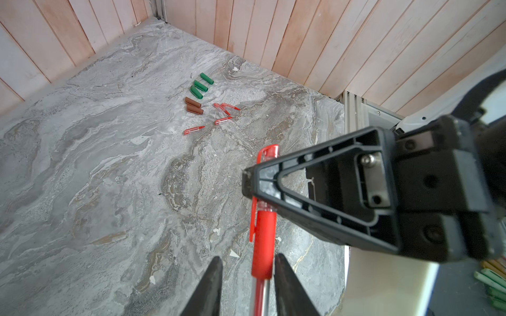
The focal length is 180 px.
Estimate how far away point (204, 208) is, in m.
0.346
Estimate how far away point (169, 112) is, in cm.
43.1
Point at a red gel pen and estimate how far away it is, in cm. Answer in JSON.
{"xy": [188, 131], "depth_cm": 41.1}
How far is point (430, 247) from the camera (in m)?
0.084
